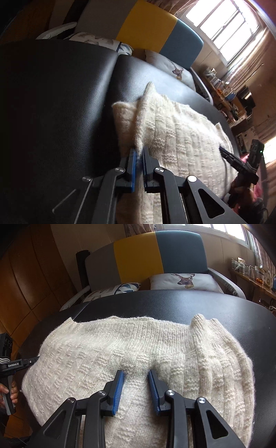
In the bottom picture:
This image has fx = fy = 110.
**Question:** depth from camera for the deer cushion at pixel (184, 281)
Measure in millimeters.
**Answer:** 513 millimeters.

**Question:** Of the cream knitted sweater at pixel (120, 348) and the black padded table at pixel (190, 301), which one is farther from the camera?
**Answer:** The black padded table.

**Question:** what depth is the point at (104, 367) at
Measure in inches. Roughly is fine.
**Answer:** 5 inches.

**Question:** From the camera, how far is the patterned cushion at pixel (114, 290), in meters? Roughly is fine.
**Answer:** 0.68 meters.

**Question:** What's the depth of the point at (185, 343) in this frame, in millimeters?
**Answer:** 136 millimeters.

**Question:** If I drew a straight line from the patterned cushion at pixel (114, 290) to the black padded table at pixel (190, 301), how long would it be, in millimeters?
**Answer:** 591 millimeters.

